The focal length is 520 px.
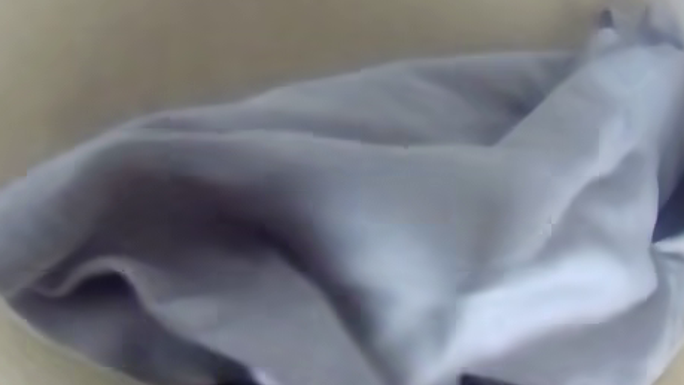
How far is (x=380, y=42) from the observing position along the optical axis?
0.181 metres

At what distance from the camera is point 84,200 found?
9.7 centimetres

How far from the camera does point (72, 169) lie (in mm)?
98

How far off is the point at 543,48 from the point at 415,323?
7.81 inches

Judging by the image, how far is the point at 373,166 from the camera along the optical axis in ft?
0.435

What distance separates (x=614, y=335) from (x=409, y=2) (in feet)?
0.532

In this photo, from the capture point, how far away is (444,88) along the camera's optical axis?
0.185m

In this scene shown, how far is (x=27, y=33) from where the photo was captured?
0.108 meters

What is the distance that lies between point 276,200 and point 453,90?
0.324 ft

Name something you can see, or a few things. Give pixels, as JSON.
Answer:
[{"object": "t-shirt", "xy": [572, 229]}]

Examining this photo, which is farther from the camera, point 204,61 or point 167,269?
point 204,61

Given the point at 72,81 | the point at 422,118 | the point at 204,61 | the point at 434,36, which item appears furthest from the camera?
the point at 434,36

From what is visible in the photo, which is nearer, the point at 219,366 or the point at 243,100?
the point at 219,366

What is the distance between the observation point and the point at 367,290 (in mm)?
124

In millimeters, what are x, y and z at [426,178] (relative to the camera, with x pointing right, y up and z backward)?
(23, 4, -141)

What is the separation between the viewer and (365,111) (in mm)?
159

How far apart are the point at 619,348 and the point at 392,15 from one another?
0.164m

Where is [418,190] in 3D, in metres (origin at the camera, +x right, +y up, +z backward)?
(0.020, 0.001, -0.137)
